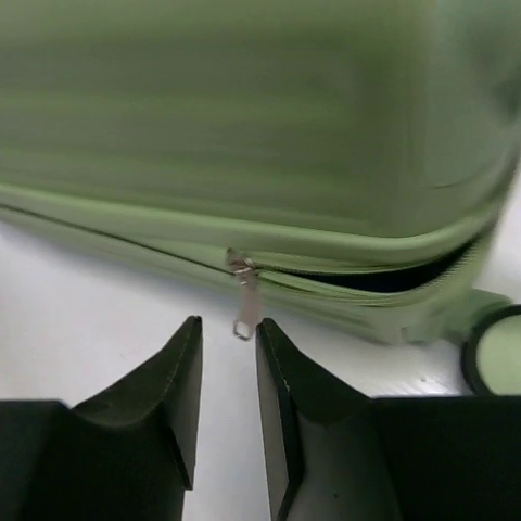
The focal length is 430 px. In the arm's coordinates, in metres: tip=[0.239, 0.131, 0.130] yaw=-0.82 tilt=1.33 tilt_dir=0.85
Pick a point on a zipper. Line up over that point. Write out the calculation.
Zipper: at (377, 287)
Going straight down, the gripper lands at: (315, 390)
Error right in the image ≈ 0.050 m
Error up in the image ≈ 0.017 m
Image right, in the arm's axes = (cos(yaw), sin(yaw)) = (cos(-0.82), sin(-0.82)) = (0.682, -0.731)
Image up, in the arm's axes = (-sin(yaw), cos(yaw)) = (0.731, 0.682)
Move = error right × image right + error up × image up = 0.050 × (0.682, -0.731) + 0.017 × (0.731, 0.682) = (0.047, -0.025) m
New position = tip + move = (0.239, 0.131) + (0.047, -0.025) = (0.286, 0.106) m
Length of the move = √(0.047² + (-0.025)²) = 0.053 m
Lined up before the move (within 0.02 m)? 0.053 ≥ 0.02, so no
